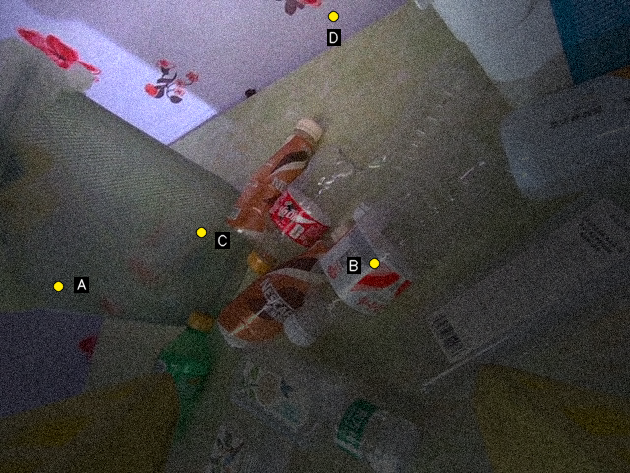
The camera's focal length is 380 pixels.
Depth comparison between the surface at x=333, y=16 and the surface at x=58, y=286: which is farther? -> The surface at x=333, y=16.
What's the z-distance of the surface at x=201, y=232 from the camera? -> 43.9 centimeters.
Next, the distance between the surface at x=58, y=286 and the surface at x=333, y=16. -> 46.6 centimeters.
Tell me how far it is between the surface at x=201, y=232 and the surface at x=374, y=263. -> 23.0 centimeters.
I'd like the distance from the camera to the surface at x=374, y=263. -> 29.5 centimeters.
